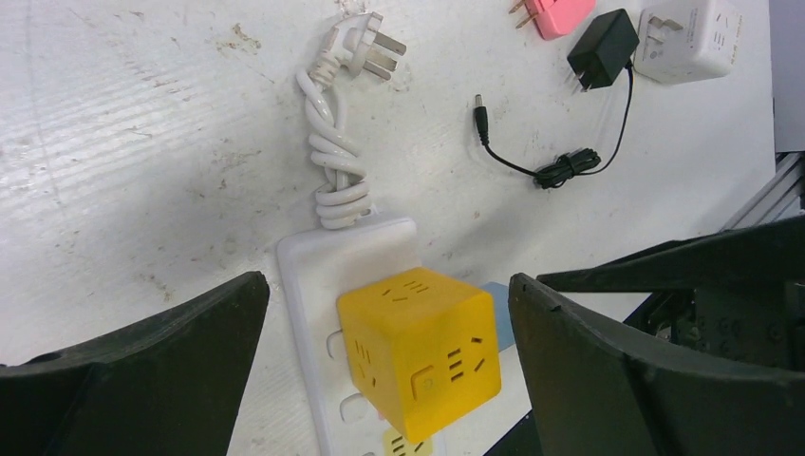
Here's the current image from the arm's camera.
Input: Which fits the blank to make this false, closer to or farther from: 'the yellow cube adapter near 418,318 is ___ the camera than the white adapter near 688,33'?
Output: farther from
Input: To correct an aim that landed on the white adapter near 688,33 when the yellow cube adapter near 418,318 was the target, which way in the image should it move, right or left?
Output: left
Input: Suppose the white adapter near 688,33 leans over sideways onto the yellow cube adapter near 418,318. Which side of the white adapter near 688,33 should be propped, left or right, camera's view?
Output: left
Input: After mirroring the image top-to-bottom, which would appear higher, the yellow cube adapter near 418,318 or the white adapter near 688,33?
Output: the yellow cube adapter
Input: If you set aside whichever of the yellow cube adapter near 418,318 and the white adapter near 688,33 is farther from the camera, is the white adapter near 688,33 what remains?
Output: no
